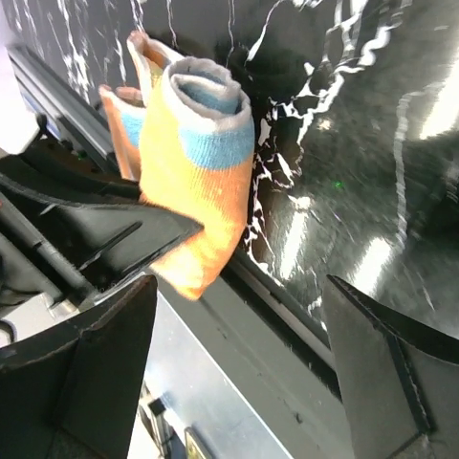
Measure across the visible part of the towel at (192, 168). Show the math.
Actual size ≈ 13.8 cm
Edge pixels: (161, 44), (219, 271)
Size in the image = sqrt((219 - 161)^2 + (271 - 44)^2) = 234 px
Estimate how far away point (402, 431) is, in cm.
7.7
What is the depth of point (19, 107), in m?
0.616
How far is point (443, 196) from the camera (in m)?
0.125
